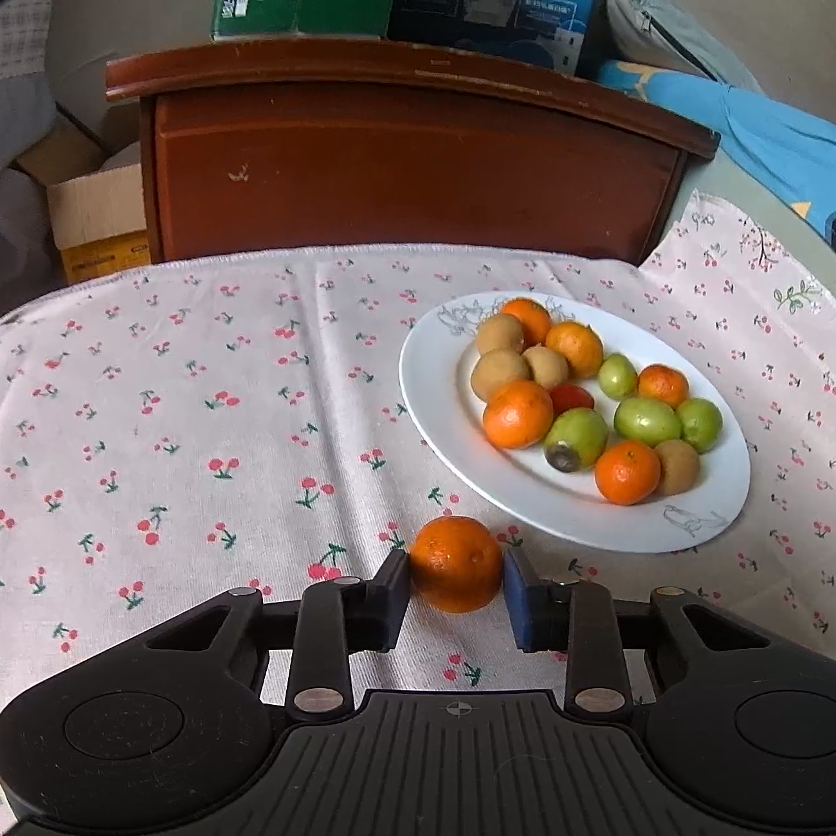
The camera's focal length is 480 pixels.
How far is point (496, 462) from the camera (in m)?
0.207
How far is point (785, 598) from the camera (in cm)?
19.0
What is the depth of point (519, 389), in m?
0.211
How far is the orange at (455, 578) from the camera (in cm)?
15.3
